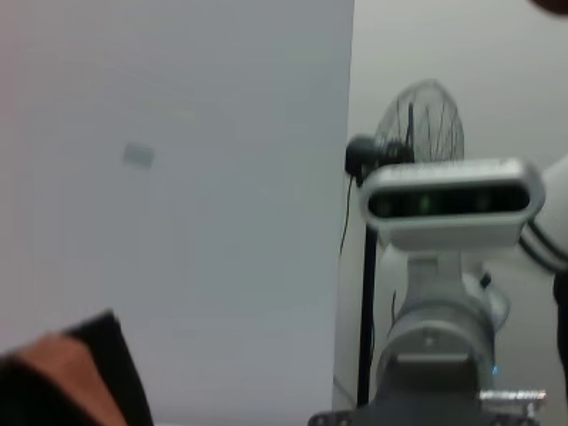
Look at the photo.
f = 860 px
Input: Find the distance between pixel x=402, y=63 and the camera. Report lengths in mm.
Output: 2120
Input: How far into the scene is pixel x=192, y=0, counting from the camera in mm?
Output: 827
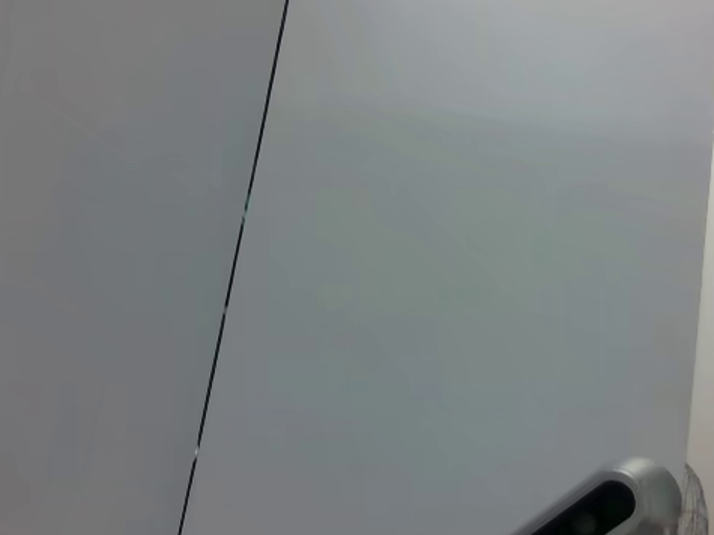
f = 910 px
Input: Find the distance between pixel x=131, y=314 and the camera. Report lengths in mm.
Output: 656
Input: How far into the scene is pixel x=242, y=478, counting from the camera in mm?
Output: 775
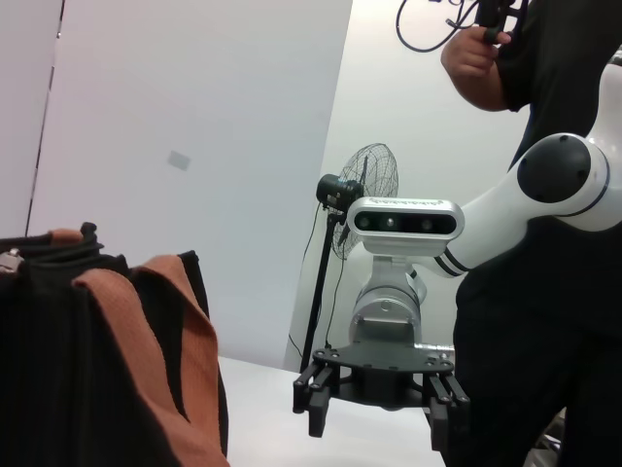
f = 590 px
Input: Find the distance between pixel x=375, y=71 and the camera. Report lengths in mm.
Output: 2115
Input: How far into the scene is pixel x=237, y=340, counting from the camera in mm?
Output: 855
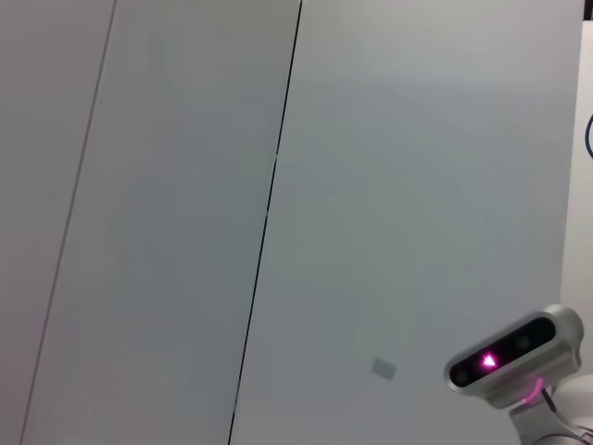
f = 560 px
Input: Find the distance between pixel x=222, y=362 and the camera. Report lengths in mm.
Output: 726
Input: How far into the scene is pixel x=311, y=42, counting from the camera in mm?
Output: 834
